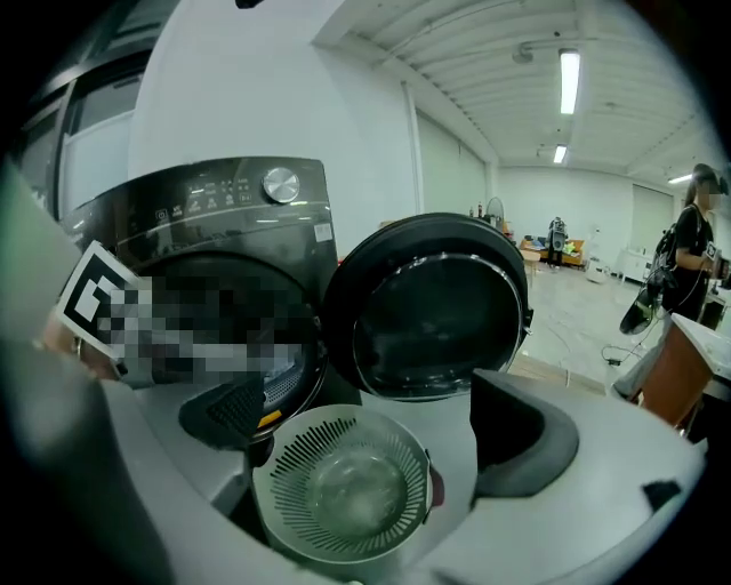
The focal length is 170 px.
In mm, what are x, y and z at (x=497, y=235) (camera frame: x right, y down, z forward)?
(230, -93, 251)

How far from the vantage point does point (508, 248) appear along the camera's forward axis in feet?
0.835

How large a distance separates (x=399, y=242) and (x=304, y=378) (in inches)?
15.57

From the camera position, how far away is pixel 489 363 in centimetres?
33.0

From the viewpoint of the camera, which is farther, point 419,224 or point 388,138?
point 388,138

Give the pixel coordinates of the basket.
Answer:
[343, 486]

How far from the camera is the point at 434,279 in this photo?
0.891 ft

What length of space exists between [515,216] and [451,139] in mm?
3103

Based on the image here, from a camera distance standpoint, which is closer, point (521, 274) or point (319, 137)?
point (521, 274)

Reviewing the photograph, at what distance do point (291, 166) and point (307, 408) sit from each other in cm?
56.9

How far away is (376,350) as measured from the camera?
1.049 feet

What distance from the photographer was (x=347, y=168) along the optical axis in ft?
3.799

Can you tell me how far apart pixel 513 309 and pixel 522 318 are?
47mm

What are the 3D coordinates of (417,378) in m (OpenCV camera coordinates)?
(0.115, 0.200, 0.351)

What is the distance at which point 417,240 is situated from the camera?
0.261 meters

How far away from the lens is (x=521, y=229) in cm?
369.7

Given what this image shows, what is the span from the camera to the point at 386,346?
322mm

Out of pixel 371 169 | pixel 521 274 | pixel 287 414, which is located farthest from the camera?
pixel 371 169
